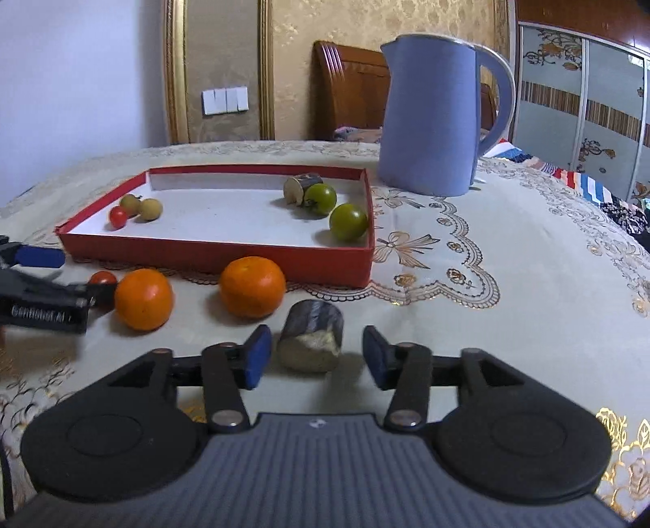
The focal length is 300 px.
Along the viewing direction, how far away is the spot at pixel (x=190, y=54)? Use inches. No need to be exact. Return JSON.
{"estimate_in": 31}
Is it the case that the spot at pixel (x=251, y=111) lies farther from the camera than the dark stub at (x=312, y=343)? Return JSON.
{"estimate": true}
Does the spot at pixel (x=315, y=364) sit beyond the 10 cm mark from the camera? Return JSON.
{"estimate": true}
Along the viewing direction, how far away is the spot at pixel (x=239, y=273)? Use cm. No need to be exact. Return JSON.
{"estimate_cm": 19}
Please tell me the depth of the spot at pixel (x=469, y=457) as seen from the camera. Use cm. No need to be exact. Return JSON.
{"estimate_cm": 4}
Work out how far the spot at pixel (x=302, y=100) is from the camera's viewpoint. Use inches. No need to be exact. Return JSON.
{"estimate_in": 46}
